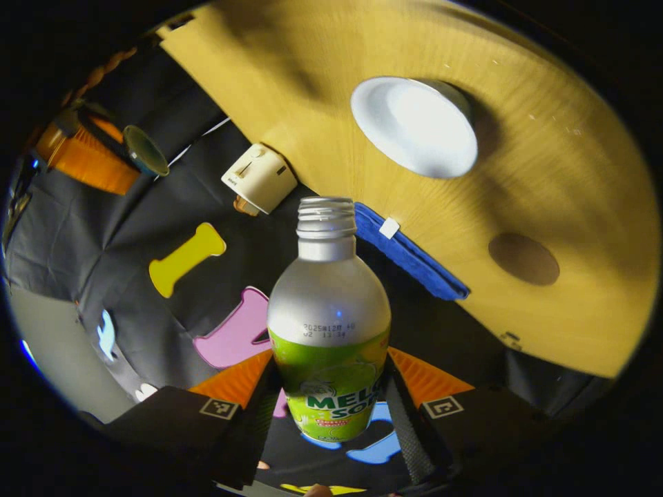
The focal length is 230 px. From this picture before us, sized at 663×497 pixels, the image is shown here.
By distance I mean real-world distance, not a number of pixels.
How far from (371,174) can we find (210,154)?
518mm

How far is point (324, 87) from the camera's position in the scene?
0.19 meters

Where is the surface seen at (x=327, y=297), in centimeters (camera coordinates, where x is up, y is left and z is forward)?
(-2.4, 0.2, 9.1)

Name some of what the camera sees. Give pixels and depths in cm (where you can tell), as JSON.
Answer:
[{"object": "wooden table", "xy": [580, 207]}, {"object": "round brown coaster", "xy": [524, 258]}, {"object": "folded blue cloth", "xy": [407, 252], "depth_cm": 44.6}, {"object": "water bottle", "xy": [329, 324]}, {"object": "white teacup", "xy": [414, 128]}, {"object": "white toaster", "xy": [260, 178], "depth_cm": 51.1}]

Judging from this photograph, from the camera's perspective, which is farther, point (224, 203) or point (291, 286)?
point (224, 203)

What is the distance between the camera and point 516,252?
19.7cm

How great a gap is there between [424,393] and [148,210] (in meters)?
0.79

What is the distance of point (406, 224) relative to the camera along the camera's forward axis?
1.280 ft

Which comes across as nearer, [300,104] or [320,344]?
[320,344]

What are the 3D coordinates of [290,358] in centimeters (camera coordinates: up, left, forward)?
(-6.0, 2.0, 9.2)

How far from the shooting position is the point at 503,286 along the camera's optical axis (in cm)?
28.2

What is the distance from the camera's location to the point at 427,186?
9.41 inches

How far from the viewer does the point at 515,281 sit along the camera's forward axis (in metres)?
0.24

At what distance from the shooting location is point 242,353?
20.31 inches

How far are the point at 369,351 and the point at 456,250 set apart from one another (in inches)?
11.65

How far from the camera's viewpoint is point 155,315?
0.58 metres

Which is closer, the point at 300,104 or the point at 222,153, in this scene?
the point at 300,104

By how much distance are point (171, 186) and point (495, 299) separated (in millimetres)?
896
